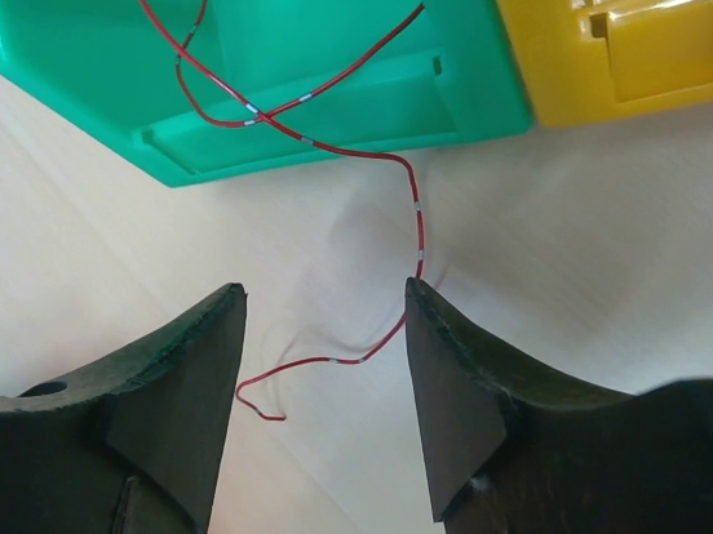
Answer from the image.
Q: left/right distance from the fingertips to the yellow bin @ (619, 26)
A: 0.053 meters right
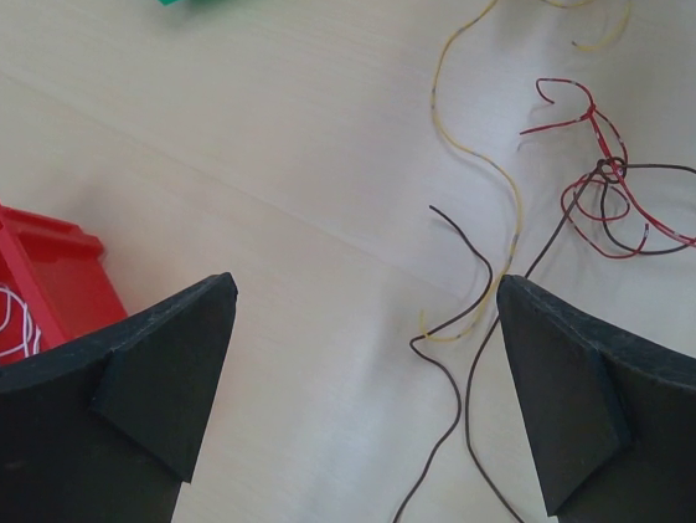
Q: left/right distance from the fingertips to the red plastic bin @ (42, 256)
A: 0.193 meters left
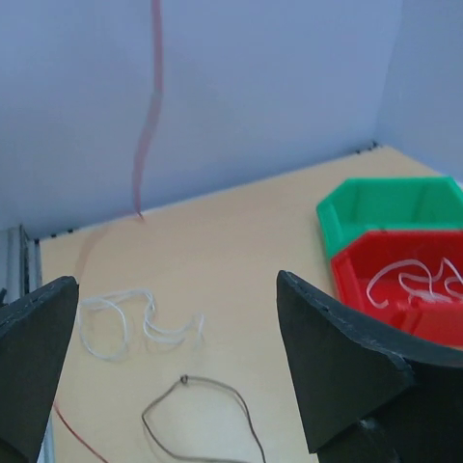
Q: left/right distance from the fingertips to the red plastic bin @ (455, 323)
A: 0.275 meters right
